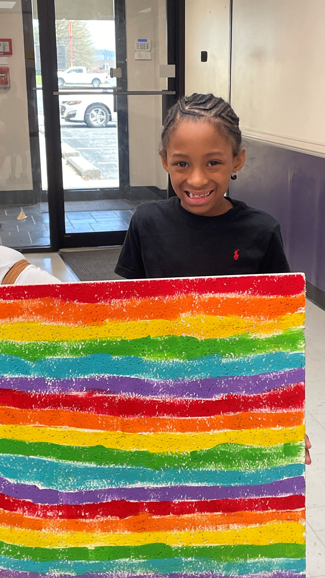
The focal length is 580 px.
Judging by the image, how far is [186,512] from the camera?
66 centimetres

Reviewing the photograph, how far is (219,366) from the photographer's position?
644 millimetres

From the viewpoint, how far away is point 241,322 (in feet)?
2.12

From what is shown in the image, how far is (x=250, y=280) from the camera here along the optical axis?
644 mm

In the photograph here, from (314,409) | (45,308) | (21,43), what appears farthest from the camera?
(21,43)

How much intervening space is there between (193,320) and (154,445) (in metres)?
0.15

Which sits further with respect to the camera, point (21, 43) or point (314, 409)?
point (21, 43)

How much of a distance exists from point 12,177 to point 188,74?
1517 mm

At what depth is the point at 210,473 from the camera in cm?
66

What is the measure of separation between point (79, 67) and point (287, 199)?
1.77m

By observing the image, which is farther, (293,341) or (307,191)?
(307,191)

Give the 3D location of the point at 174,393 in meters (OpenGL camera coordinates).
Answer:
(0.01, -0.12, -0.64)

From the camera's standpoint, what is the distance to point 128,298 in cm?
63

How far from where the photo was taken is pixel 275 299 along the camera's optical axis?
0.65 m

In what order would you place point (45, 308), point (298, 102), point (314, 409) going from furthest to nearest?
point (298, 102) → point (314, 409) → point (45, 308)

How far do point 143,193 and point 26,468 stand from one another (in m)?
4.00

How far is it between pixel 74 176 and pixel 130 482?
3.86 meters

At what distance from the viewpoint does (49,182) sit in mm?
4242

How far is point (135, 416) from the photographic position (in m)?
0.64

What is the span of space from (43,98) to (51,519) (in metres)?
3.81

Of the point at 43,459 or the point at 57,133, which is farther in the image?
the point at 57,133

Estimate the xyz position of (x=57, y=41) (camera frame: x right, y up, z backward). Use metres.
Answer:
(-0.72, 1.70, -3.98)

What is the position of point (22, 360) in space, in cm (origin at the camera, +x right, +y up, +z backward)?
(-15, -8, -63)
